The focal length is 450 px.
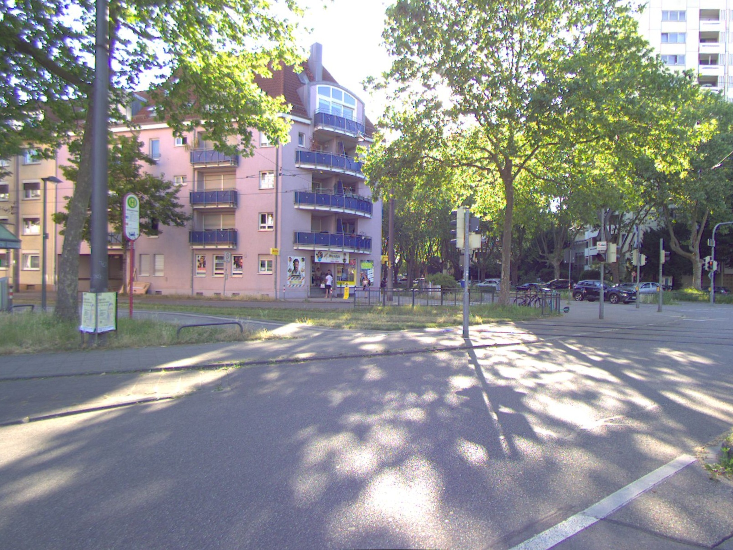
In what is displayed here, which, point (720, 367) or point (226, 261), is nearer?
point (720, 367)

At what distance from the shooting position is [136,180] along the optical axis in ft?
97.5

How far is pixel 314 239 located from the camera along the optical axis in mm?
32112

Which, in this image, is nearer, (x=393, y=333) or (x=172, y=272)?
(x=393, y=333)

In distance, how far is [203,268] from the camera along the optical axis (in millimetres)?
33168

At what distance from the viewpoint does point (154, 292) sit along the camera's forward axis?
101 feet

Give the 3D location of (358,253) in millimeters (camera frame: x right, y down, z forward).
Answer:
(-557, -1590, 35543)

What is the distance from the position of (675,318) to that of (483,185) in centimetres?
1057

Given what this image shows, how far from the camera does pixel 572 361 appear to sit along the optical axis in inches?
332

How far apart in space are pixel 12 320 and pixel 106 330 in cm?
341

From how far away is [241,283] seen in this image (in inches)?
1261

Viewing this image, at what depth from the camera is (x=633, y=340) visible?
11081 mm

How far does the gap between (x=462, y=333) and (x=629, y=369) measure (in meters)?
5.04

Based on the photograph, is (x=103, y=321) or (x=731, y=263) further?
(x=731, y=263)

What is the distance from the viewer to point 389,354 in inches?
368

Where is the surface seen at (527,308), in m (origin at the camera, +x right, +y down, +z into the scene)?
(7.02, 1.41, 19.25)

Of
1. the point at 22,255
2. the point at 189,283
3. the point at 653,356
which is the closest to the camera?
the point at 653,356

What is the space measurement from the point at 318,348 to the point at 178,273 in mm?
27156

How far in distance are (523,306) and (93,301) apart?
52.5 feet

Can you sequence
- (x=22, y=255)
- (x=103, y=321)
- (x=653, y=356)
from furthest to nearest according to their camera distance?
(x=22, y=255) > (x=103, y=321) > (x=653, y=356)

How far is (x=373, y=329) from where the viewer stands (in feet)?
44.3

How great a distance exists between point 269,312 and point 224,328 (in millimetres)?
6480

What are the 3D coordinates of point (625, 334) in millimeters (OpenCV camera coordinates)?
(7308, 1613, 12239)
